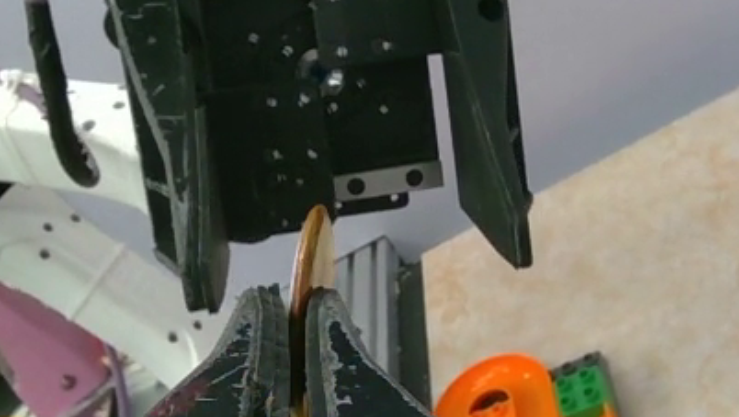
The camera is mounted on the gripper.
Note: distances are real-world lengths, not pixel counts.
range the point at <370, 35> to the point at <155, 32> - 6.8 centimetres
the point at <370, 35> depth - 25.5 centimetres
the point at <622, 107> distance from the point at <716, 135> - 12.2 centimetres
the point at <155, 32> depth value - 22.7 centimetres
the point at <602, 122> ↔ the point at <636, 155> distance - 8.1 centimetres
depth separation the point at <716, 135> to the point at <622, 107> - 10.8 centimetres
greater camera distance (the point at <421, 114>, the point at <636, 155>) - the point at <636, 155>
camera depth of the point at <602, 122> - 79.7 centimetres
